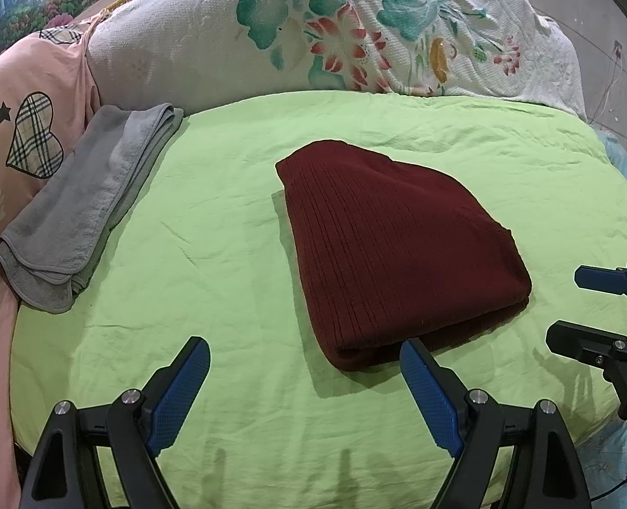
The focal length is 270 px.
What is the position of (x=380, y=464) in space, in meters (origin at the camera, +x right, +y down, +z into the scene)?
(0.054, 0.162, 0.162)

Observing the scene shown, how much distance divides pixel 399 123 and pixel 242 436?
0.532 meters

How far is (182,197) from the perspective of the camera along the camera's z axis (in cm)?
38.3

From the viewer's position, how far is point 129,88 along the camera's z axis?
0.449 meters

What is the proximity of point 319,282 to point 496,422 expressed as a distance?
16.4cm

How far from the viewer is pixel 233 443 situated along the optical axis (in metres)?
0.176

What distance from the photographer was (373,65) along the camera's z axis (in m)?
0.480

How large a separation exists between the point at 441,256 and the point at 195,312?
0.796 ft

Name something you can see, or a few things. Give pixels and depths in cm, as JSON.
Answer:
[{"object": "light green sheet", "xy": [222, 243], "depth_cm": 31.7}, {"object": "dark red ribbed knit garment", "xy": [398, 252], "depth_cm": 21.0}, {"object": "folded grey towel", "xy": [85, 208], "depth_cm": 32.6}, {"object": "white floral pillow", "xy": [354, 36], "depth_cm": 43.1}]

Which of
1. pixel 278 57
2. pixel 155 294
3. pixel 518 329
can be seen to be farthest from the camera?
pixel 278 57

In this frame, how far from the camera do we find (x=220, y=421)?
0.189 m

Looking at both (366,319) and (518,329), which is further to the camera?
(518,329)

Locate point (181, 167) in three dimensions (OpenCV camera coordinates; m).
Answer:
(-0.232, -0.158, 0.428)

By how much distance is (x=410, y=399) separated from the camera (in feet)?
0.633

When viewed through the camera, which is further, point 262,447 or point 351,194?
point 351,194

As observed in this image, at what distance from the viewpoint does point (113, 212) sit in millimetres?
358

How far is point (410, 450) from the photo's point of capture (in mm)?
166

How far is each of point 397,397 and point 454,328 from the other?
0.083m
